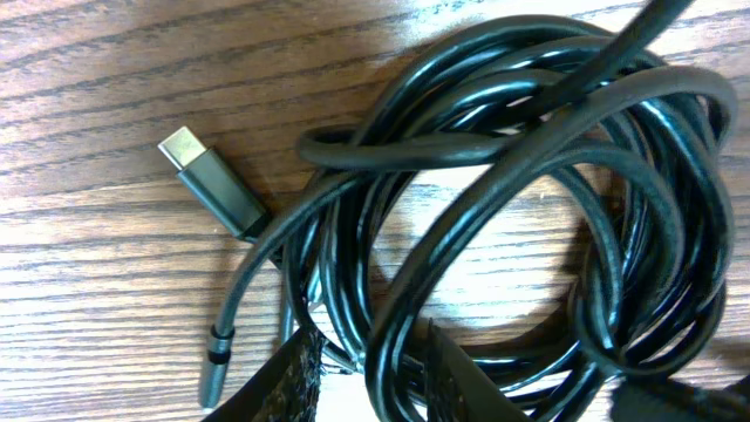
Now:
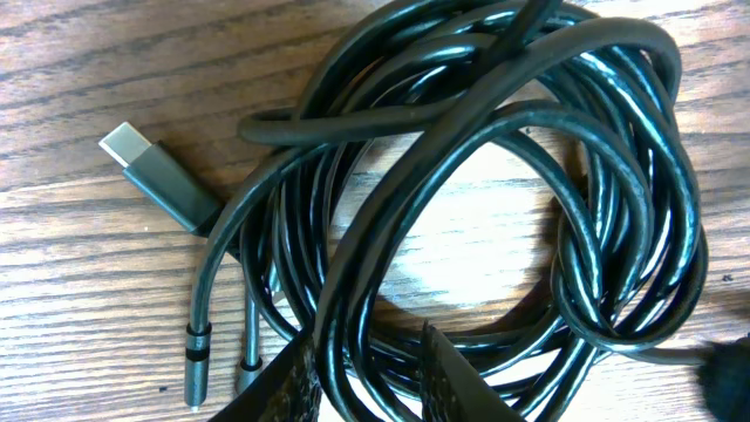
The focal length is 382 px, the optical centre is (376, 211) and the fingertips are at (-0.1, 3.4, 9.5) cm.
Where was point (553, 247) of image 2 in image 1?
[578, 270]
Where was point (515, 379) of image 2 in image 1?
[528, 391]
